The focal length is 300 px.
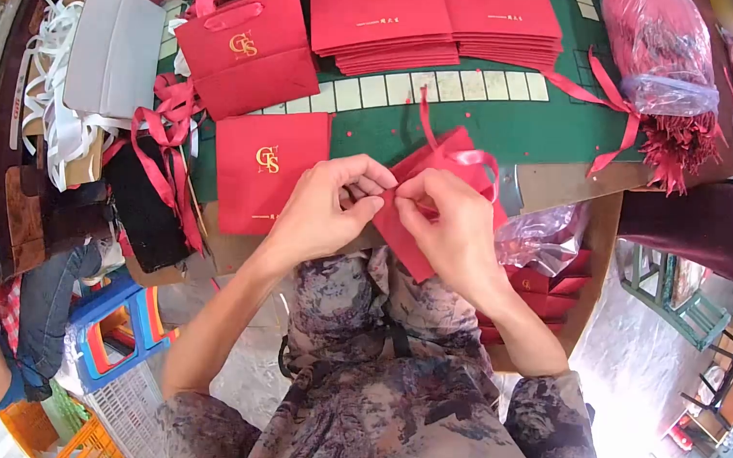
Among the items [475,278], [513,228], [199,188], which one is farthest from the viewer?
[513,228]

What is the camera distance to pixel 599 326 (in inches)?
34.81

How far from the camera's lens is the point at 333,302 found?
439mm

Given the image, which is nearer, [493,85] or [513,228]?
[493,85]

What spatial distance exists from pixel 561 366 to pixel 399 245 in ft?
0.871

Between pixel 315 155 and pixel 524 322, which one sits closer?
pixel 524 322

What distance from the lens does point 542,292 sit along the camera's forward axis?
0.748m

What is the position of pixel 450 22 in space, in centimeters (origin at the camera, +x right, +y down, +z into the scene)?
(8.6, -21.6, 24.7)

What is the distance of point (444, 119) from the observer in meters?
0.333

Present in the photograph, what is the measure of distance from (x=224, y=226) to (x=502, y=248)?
650mm

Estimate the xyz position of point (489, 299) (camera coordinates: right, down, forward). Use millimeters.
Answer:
(112, 65, 252)

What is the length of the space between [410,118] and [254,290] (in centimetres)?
25.5

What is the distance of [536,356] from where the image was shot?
28.0 centimetres

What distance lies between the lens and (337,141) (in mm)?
341

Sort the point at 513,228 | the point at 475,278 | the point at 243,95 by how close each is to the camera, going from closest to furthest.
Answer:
the point at 475,278
the point at 243,95
the point at 513,228

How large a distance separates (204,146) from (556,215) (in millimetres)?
723

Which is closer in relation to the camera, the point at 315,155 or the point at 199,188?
the point at 315,155

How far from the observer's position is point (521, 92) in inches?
12.39

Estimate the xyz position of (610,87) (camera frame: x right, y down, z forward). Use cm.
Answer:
(34.4, -20.0, 28.0)

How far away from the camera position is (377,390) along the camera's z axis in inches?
11.64

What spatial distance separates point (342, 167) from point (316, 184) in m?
0.029

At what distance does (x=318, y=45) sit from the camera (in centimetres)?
25.7

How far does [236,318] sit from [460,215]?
22.1 centimetres
